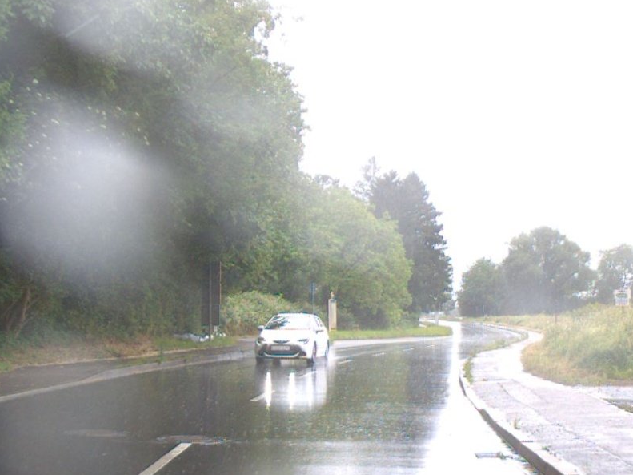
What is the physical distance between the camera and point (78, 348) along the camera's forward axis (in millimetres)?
33556

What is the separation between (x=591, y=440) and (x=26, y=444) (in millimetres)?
18815

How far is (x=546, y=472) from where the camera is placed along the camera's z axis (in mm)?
12320

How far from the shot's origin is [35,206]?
1087 inches

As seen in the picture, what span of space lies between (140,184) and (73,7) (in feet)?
23.3

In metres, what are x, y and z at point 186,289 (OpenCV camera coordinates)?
(-4.65, 1.80, 46.43)

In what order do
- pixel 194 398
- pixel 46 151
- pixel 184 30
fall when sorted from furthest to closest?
pixel 194 398 → pixel 184 30 → pixel 46 151

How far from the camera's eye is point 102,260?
3499 centimetres

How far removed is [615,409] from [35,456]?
16.5 metres

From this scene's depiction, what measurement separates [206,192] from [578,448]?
27664 mm

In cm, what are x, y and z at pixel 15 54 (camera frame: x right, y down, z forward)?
(-723, -416, 3141)

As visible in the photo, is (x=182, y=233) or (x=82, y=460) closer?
(x=82, y=460)

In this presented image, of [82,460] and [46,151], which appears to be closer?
[46,151]

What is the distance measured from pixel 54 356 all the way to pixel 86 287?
13.1 feet

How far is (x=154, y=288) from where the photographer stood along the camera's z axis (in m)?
40.9

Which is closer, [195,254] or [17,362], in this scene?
[17,362]

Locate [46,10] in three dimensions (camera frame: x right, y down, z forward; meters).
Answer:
(-5.53, -4.43, 26.79)

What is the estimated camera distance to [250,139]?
36042 mm

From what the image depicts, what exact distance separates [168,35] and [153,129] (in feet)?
16.3

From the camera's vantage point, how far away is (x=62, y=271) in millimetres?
32031

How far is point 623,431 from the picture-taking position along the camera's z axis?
14774 millimetres

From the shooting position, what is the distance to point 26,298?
29921 mm

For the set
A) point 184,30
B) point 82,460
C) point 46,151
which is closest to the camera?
point 46,151
